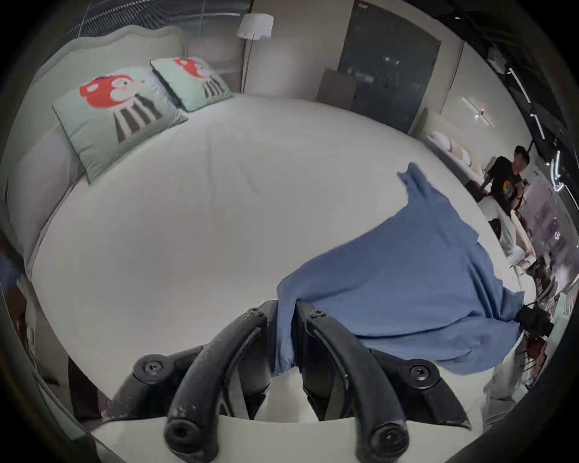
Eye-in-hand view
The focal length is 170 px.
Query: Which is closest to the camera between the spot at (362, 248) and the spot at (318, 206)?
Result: the spot at (362, 248)
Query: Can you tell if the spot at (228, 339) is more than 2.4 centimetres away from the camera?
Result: yes
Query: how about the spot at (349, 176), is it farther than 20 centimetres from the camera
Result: yes
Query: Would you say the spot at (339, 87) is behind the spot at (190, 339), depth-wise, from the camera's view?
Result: yes
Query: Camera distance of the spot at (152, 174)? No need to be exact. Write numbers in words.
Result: twenty-six centimetres
